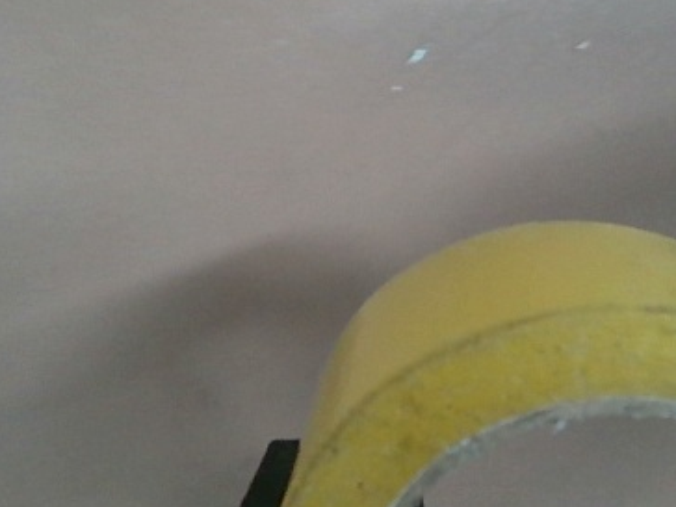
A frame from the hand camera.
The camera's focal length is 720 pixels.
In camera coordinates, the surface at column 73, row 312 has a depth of 10 inches.
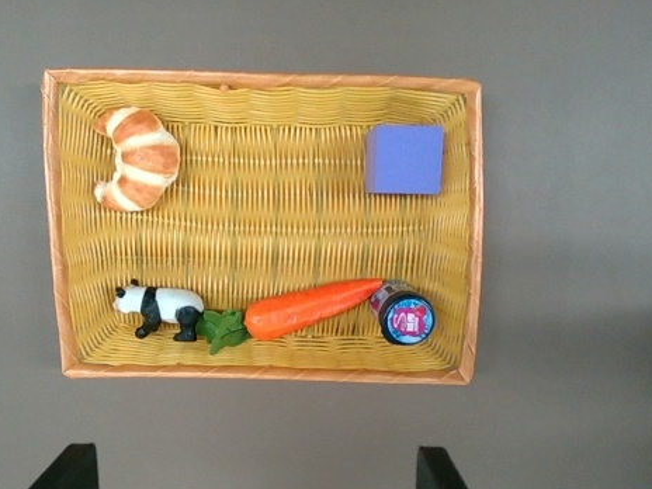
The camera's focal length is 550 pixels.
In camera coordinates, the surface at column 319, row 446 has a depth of 23 inches.
